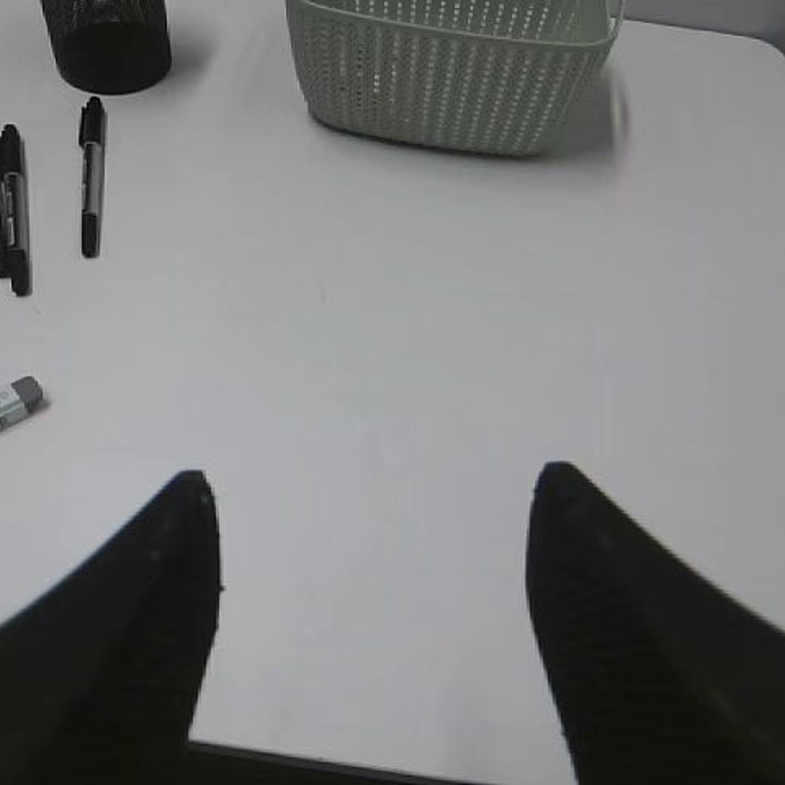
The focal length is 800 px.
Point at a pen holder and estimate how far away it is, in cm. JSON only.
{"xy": [110, 44], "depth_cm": 50.8}
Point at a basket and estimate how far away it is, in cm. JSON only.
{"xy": [458, 74], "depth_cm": 46.6}
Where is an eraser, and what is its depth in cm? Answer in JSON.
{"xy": [4, 408], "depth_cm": 36.8}
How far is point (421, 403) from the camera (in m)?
0.400
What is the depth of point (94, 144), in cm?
48.6
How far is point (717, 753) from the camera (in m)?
0.062
